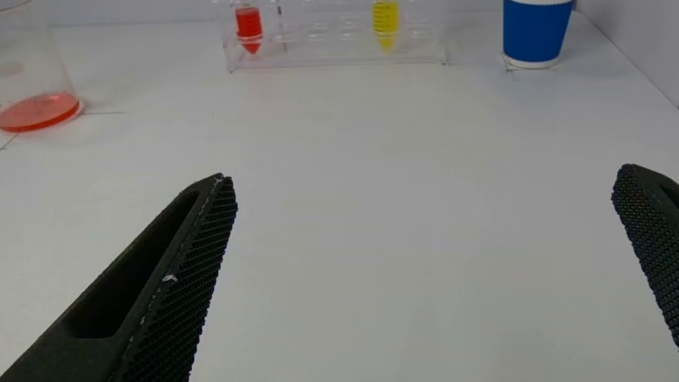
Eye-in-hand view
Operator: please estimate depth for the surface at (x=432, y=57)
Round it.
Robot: The camera is 0.55 m from the surface at (x=432, y=57).
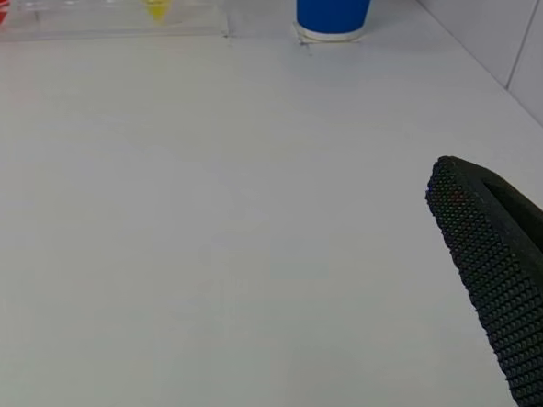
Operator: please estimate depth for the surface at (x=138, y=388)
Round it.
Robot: The camera is 0.25 m from the surface at (x=138, y=388).
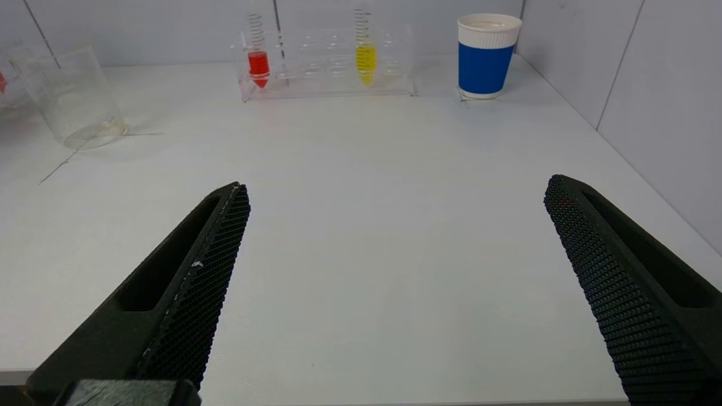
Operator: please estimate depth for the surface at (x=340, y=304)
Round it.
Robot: The camera is 0.27 m from the surface at (x=340, y=304).
